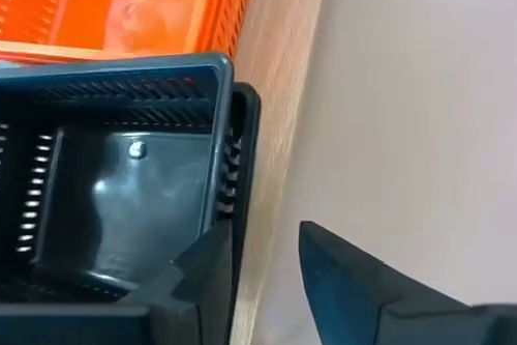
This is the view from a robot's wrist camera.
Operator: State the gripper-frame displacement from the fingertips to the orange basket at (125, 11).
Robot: 4.1 in left / 3.5 in up / 8.4 in forward
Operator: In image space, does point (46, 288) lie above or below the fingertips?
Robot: below
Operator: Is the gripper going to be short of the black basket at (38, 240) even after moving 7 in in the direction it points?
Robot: no
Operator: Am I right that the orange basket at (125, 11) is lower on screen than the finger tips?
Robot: no
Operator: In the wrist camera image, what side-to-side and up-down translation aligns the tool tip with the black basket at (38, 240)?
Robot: 6.4 in left / 3.1 in down
